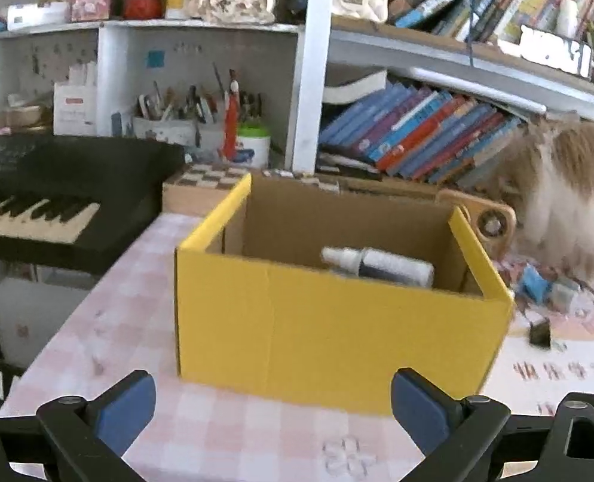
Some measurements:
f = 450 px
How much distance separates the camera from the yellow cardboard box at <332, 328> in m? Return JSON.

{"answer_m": 0.298}

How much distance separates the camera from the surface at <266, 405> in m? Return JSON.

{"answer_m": 0.326}

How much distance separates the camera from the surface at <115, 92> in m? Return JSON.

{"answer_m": 0.851}

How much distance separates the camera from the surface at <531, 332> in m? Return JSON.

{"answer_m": 0.457}

